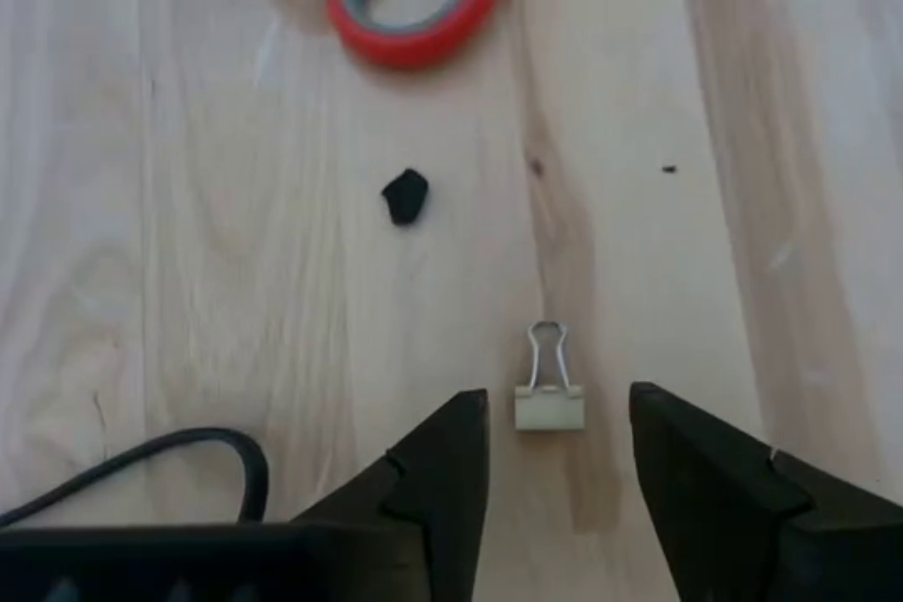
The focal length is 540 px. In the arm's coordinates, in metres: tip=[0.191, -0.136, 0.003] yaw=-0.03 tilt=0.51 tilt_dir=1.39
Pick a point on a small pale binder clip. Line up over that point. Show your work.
Small pale binder clip: at (550, 402)
Where the gripper would land: (540, 400)
Error right in the image ≈ 0.002 m
Error up in the image ≈ -0.001 m
Image right, in the arm's axes = (cos(yaw), sin(yaw)) = (cos(-0.03), sin(-0.03)) = (1.000, -0.030)
Image up, in the arm's axes = (-sin(yaw), cos(yaw)) = (0.030, 1.000)
Move = error right × image right + error up × image up = 0.002 × (1.000, -0.030) + (-0.001) × (0.030, 1.000) = (0.002, -0.001) m
Target = tip + move = (0.191, -0.136) + (0.002, -0.001) = (0.193, -0.137) m
Distance to move = √(0.002² + (-0.001)²) = 0.002 m
Lined up already (within 0.02 m)? 0.002 < 0.02, so yes
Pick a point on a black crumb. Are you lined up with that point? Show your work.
Black crumb: at (405, 194)
Where the gripper would land: (540, 400)
Error right in the image ≈ -0.034 m
Error up in the image ≈ 0.051 m
Image right, in the arm's axes = (cos(yaw), sin(yaw)) = (cos(-0.03), sin(-0.03)) = (1.000, -0.030)
Image up, in the arm's axes = (-sin(yaw), cos(yaw)) = (0.030, 1.000)
Move = error right × image right + error up × image up = -0.034 × (1.000, -0.030) + 0.051 × (0.030, 1.000) = (-0.032, 0.052) m
Target = tip + move = (0.191, -0.136) + (-0.032, 0.052) = (0.159, -0.084) m
Distance to move = √((-0.032)² + 0.052²) = 0.061 m
Lined up (within 0.02 m)? 0.061 ≥ 0.02, so no
